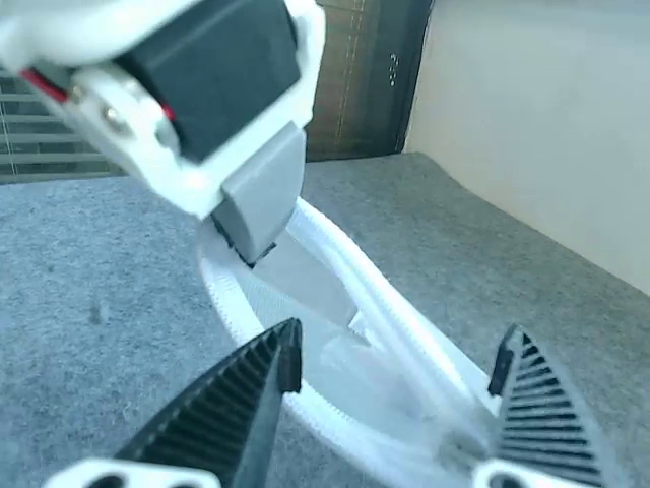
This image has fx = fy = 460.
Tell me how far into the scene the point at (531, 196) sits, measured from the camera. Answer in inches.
21.1

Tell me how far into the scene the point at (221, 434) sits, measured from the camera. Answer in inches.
3.4

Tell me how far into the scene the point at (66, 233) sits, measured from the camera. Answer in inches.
16.2

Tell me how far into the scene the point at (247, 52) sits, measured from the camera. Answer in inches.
4.5

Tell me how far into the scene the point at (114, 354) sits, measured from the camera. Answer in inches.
11.3

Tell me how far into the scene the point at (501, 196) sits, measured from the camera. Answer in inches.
22.7

